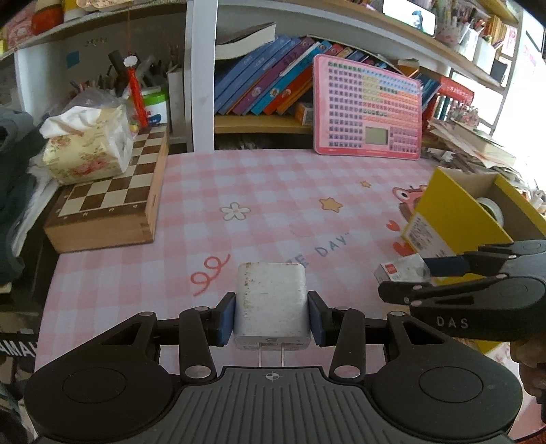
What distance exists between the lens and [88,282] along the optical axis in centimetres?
22.7

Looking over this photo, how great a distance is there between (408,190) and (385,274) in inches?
12.59

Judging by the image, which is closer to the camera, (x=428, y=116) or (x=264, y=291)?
(x=264, y=291)

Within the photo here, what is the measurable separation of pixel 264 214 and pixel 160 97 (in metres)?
0.339

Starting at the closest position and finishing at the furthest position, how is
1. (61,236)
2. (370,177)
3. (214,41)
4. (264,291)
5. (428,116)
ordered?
(264,291) < (61,236) < (214,41) < (370,177) < (428,116)

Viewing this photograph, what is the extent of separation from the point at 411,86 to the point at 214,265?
62.3 cm

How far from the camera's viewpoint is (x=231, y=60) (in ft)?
1.422

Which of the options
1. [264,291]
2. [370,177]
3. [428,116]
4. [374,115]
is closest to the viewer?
[264,291]

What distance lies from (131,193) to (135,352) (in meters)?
0.257

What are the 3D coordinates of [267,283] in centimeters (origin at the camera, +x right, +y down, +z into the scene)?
(-0.4, 2.7, 14.3)

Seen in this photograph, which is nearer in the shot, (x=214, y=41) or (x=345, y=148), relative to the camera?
(x=214, y=41)

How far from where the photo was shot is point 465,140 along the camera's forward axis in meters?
0.537

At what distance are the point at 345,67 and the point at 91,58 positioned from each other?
0.664 metres

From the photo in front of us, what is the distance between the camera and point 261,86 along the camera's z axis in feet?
1.556

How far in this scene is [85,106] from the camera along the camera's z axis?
32.3cm

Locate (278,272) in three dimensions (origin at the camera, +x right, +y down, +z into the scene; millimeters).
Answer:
(3, 22, 148)

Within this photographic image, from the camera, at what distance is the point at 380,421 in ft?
0.134

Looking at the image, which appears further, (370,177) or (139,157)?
(370,177)

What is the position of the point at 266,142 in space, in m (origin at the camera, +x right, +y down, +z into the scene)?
(-0.017, -0.198, 0.521)

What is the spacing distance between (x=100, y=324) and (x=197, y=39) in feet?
1.376

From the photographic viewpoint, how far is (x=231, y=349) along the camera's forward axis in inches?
8.12

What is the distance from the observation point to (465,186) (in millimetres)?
310

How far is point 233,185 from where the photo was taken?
15.14 inches
